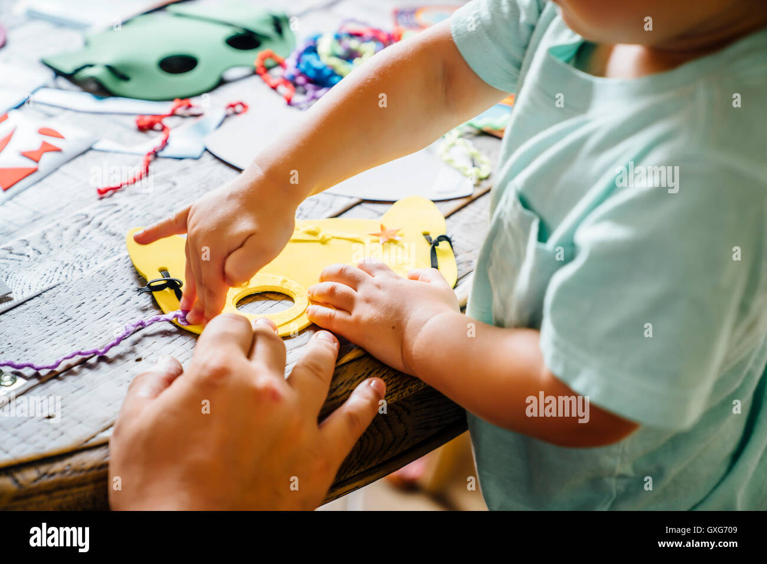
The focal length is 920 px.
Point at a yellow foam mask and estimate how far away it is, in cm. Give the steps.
Location: (314, 256)
Opposite edges: (146, 279), (448, 242)
Apparent size = √((448 - 146)² + (279 - 242)²) = 304 px
Real size ≈ 16.8 cm
Distance from the camera = focal length · real size / apparent size = 920 · 16.8 / 304 = 50.8 cm
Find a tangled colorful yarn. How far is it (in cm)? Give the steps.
Location: (323, 61)
Opposite edges: (269, 86), (396, 32)
Apparent size = √((396 - 269)² + (86 - 32)²) = 138 px
Real size ≈ 9.8 cm
Distance from the camera = focal length · real size / apparent size = 920 · 9.8 / 138 = 65.3 cm
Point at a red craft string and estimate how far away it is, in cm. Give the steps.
Location: (163, 137)
Opposite edges: (96, 190), (238, 101)
Apparent size = √((238 - 96)² + (190 - 101)²) = 168 px
Real size ≈ 10.8 cm
Distance from the camera = focal length · real size / apparent size = 920 · 10.8 / 168 = 59.1 cm
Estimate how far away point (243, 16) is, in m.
0.692
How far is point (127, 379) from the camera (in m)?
0.433
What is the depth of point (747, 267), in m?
0.381
